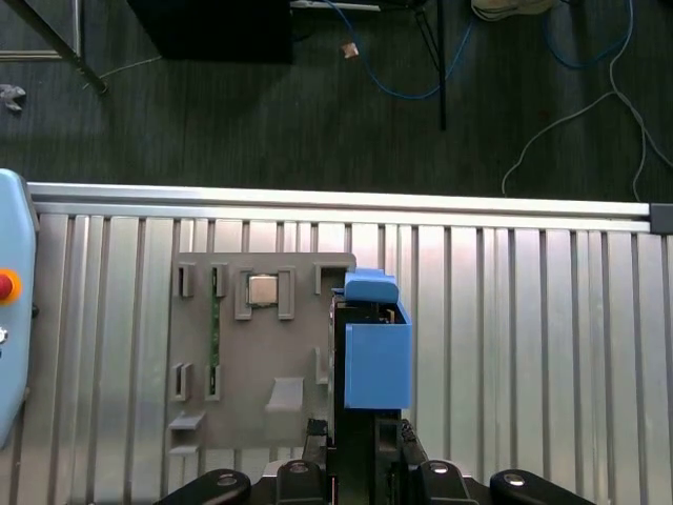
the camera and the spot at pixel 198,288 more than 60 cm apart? No.
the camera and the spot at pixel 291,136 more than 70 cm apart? Yes.
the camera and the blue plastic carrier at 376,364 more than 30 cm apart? No.
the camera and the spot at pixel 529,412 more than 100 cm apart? No.
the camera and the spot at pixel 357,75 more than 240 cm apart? No.
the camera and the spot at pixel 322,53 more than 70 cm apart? Yes.
